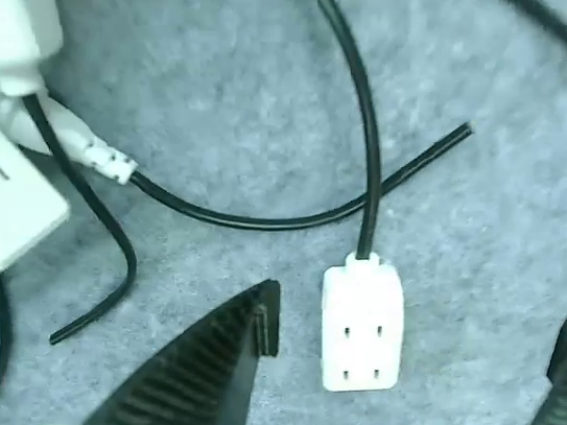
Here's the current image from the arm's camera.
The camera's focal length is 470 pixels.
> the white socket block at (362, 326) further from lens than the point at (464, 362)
nope
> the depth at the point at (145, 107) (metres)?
Roughly 0.152 m from the viewpoint.
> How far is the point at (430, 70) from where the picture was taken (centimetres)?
Roughly 14.2 cm from the viewpoint.
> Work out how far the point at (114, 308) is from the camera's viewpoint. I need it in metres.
Depth: 0.191 m.
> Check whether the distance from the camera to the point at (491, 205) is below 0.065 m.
nope
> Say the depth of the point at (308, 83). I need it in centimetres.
It's roughly 14.5 cm from the lens.
